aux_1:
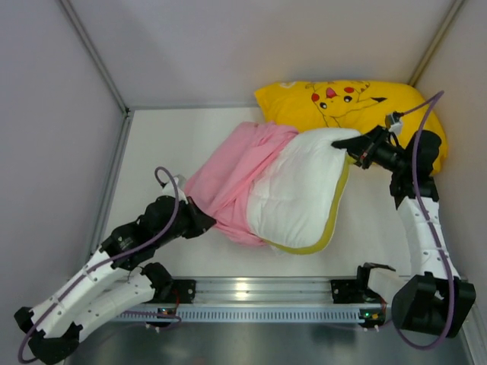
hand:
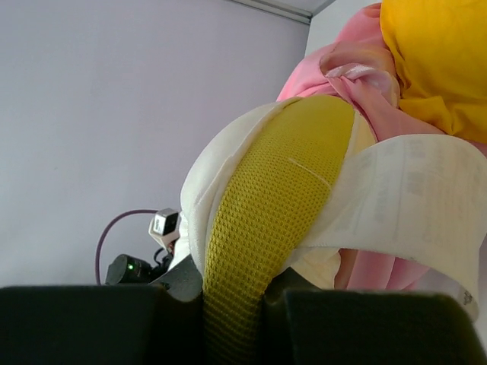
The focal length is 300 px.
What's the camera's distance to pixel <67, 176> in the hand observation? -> ~0.850 m
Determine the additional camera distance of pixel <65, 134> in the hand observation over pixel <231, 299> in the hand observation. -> ~0.753 m
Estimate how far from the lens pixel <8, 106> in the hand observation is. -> ~0.781 m
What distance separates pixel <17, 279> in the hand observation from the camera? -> ~0.869 m
